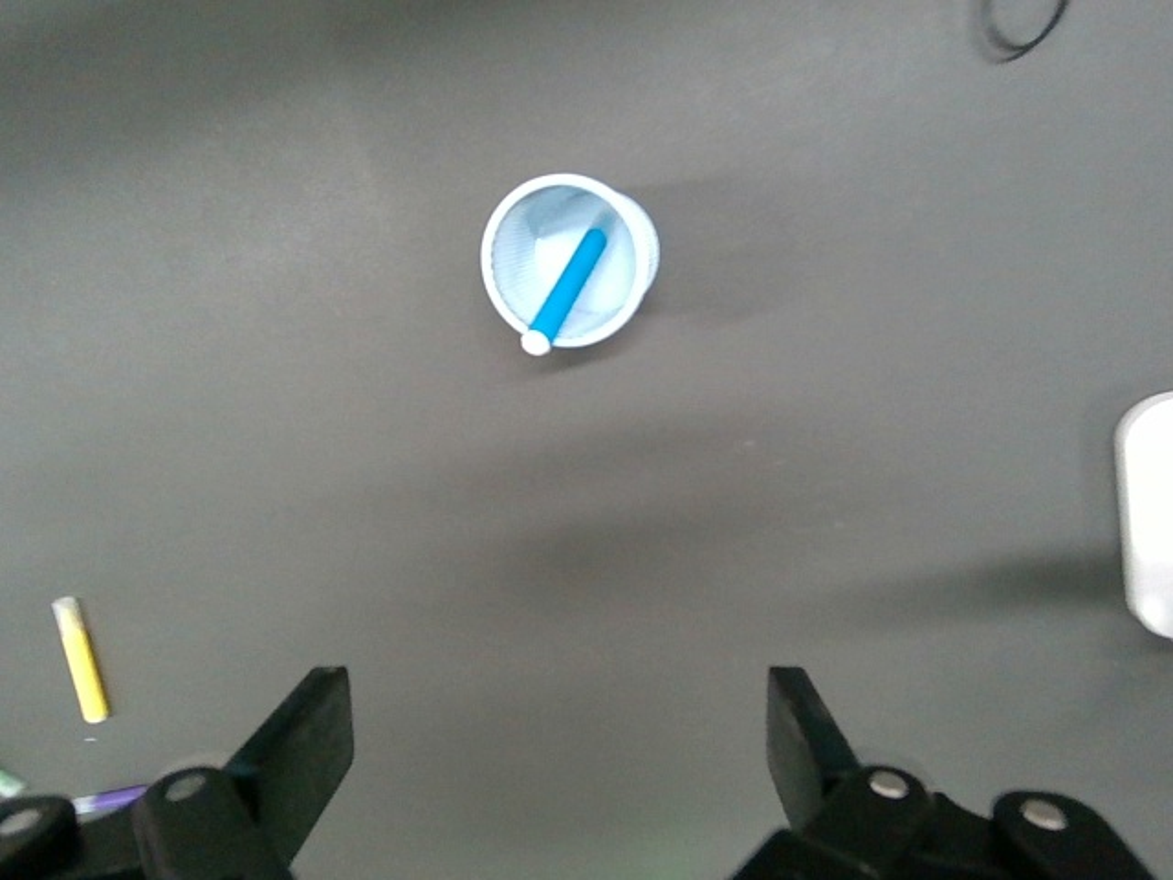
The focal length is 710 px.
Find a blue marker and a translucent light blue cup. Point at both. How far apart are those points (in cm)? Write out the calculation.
Blue marker: pixel (539, 338), depth ≈ 37.8 cm
Translucent light blue cup: pixel (536, 230), depth ≈ 44.9 cm
Gap across the image ≈ 7.9 cm
Depth gap = 44.9 - 37.8 = 7.1 cm
Distance = √(gap across the image² + depth gap²) = √(7.9² + 7.1²) = 10.6 cm
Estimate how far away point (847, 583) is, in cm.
51.3
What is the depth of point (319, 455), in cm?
56.0
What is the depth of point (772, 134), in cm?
43.1
